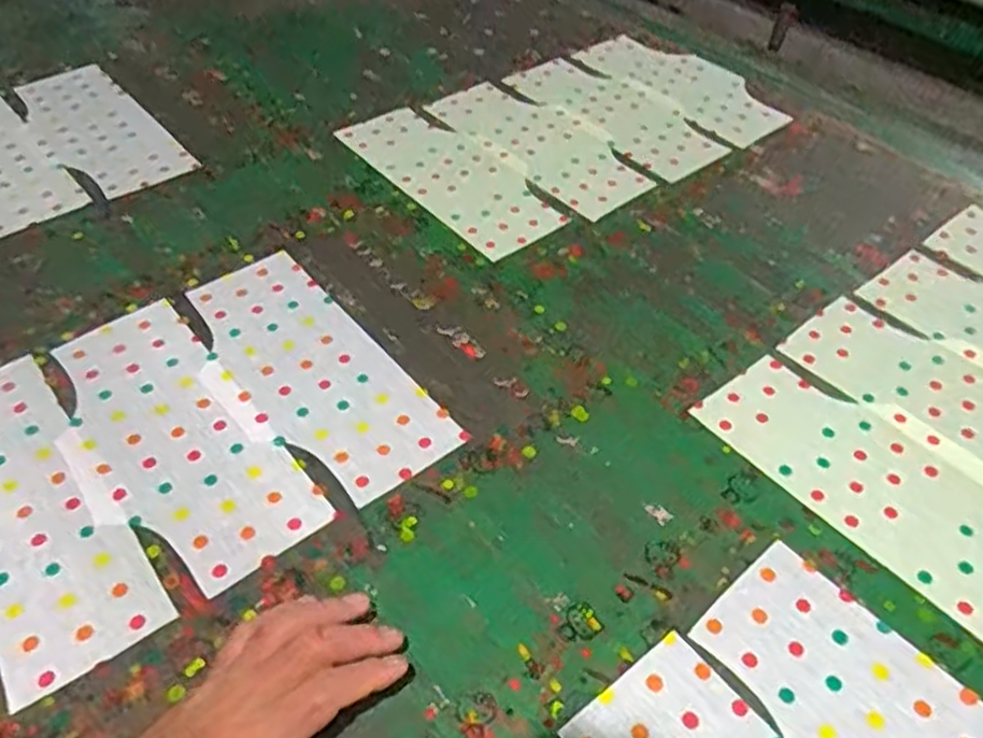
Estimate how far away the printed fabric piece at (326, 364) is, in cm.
63.6
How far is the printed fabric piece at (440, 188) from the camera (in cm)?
83.7
